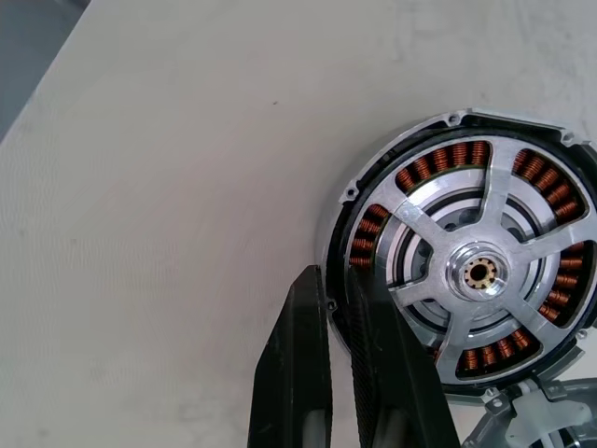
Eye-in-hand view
<question>What's the camera's distance to the motor housing at (464, 271)? It may not be in the frame, in which case answer 'N/A'.</question>
<answer>roughly 10.0 cm</answer>
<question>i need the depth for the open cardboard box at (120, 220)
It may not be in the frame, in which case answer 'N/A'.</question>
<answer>N/A</answer>
